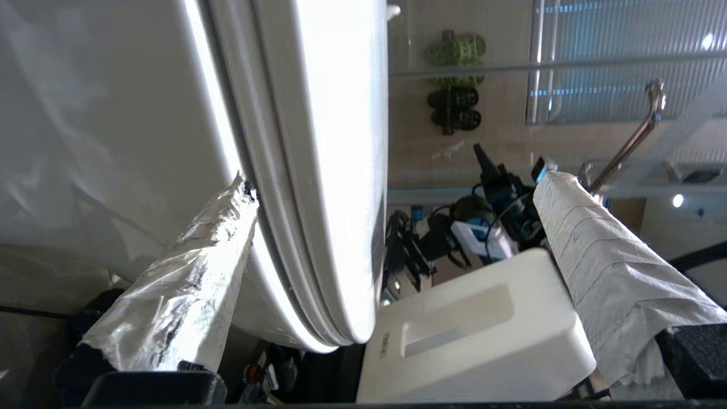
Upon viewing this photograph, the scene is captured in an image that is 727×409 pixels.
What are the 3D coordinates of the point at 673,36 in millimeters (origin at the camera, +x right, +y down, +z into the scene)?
(1253, -704, 1491)

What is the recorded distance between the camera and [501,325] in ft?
1.262

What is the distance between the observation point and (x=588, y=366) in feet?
1.158

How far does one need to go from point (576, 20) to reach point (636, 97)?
0.425 m

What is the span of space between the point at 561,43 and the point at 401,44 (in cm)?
68.2

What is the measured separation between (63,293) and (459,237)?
0.637 meters

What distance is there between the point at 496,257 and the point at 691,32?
1.541 metres

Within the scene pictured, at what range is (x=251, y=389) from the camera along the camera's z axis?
0.532 metres

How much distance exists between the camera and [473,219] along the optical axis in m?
0.684

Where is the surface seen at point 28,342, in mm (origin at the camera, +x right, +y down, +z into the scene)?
(-438, 174, 477)

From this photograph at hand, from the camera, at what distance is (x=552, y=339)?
13.51 inches

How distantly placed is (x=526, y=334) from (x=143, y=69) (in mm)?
372

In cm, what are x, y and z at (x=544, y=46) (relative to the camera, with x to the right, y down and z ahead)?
(77.4, -69.8, 157.8)

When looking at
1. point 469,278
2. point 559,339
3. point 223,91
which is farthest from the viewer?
point 469,278

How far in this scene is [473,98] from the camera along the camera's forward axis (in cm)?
165.5

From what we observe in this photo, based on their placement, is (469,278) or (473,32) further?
(473,32)

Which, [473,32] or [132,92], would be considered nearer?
[132,92]

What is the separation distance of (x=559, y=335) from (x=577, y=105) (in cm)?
160.3

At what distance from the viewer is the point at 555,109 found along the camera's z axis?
1645mm

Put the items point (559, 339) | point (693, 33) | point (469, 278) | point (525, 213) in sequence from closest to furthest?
point (559, 339)
point (469, 278)
point (525, 213)
point (693, 33)

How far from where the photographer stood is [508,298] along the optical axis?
1.346ft

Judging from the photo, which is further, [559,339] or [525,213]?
[525,213]

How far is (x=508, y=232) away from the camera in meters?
0.691
